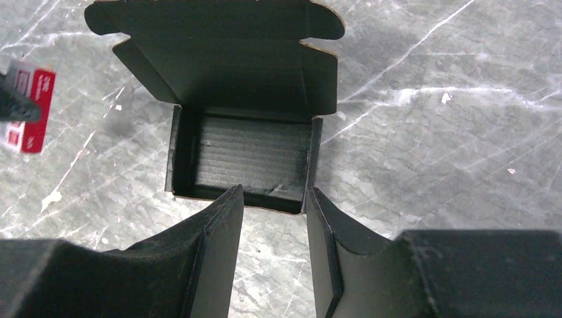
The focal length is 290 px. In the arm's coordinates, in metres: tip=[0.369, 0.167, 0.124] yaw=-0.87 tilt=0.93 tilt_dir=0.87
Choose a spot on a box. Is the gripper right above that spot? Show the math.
Box: at (217, 55)
Going straight down, the gripper lands at: (308, 183)
Gap right in the picture ≈ -0.046 m
Gap up in the picture ≈ 0.087 m
Picture right, in the arm's axes = (cos(yaw), sin(yaw)) = (cos(-0.87), sin(-0.87)) = (0.645, -0.764)
Picture up, in the arm's axes = (-sin(yaw), cos(yaw)) = (0.764, 0.645)
Move = gap right · picture right + gap up · picture up = -0.046 · (0.645, -0.764) + 0.087 · (0.764, 0.645) = (0.037, 0.091) m
Target = tip + move = (0.369, 0.167) + (0.037, 0.091) = (0.406, 0.258) m
Length of the move = √(0.037² + 0.091²) = 0.098 m
Lined up (within 0.02 m)? 0.098 ≥ 0.02, so no
